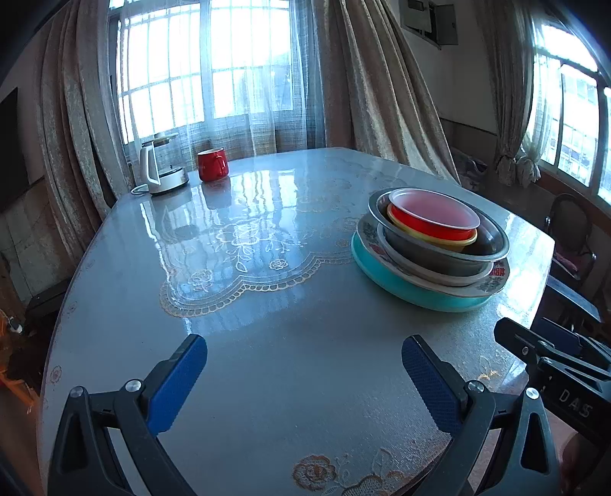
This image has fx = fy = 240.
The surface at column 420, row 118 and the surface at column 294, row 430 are 1594 mm apart.
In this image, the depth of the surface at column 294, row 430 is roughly 132 mm.
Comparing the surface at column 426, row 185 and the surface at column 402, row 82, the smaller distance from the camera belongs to the surface at column 426, row 185.
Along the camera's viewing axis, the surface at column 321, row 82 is 909 mm out.
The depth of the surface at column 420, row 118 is 1111 mm.
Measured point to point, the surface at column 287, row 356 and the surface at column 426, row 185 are 574 mm apart.
